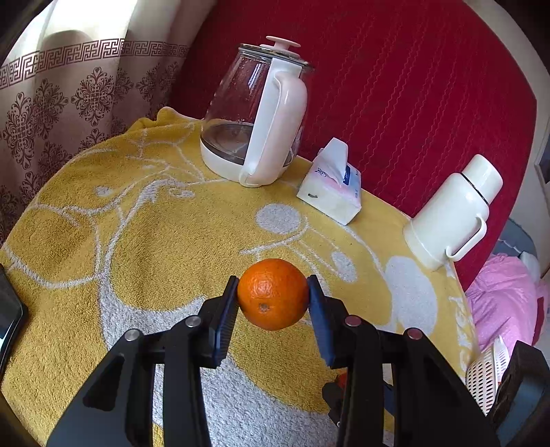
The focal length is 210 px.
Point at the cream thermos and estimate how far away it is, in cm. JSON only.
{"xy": [454, 213], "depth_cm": 27.6}
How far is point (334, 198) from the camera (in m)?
0.294
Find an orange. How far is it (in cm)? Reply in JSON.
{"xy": [274, 293], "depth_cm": 10.0}
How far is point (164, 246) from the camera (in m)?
0.176
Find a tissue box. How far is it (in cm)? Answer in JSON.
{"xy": [331, 192], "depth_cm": 29.0}
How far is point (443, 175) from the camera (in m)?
0.633
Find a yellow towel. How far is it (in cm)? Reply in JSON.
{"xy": [138, 241], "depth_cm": 16.5}
